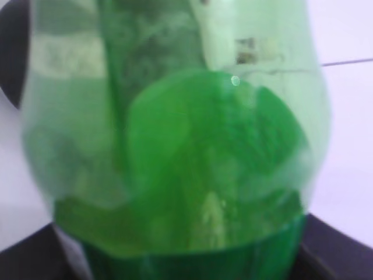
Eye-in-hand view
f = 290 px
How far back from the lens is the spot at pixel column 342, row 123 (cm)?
Approximately 29.3 cm.
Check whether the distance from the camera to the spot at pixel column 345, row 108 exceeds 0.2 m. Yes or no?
Yes
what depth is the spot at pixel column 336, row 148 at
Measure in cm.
Its depth is about 29.5 cm.
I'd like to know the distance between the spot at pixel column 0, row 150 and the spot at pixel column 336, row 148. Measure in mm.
Approximately 288 mm.
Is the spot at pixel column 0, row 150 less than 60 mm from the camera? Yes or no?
No
